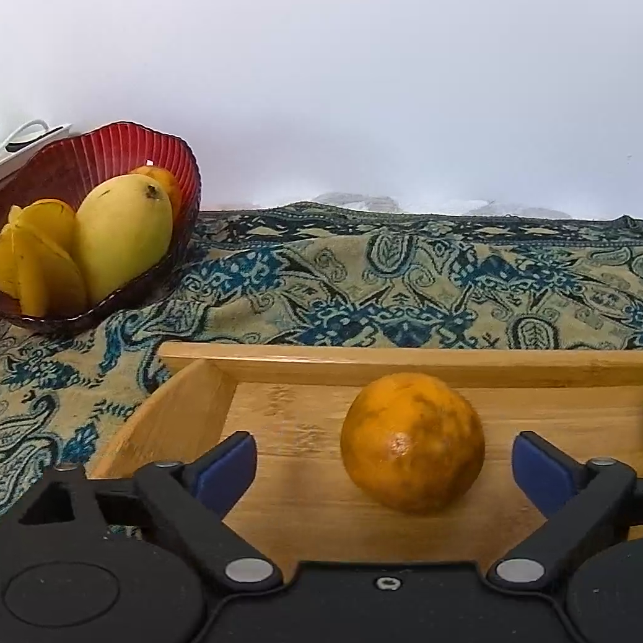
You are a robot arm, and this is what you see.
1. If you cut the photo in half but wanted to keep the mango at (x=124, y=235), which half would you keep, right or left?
left
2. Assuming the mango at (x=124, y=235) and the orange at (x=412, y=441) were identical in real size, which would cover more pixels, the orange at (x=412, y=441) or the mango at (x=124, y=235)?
the orange
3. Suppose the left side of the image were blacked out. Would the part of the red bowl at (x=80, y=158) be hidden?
yes
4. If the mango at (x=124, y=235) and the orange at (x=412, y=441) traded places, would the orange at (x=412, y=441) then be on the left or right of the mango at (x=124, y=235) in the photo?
left
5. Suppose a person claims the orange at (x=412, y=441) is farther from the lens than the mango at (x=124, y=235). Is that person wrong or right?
wrong
